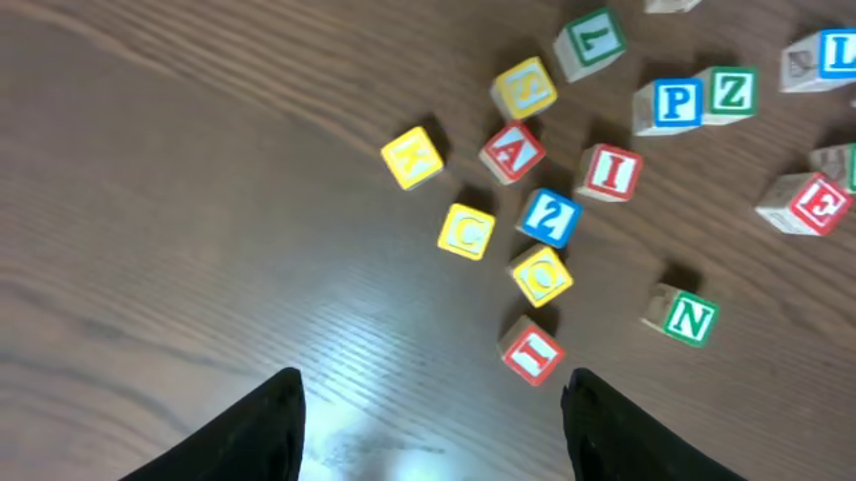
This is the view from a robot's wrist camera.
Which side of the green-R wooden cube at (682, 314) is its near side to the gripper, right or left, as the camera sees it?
left
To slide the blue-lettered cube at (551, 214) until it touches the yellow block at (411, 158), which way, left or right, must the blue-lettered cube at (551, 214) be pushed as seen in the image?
left
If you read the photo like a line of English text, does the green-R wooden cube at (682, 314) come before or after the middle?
after
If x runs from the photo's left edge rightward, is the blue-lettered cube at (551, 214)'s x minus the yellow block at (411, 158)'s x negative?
no
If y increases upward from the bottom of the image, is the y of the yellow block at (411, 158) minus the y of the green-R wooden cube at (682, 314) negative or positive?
positive
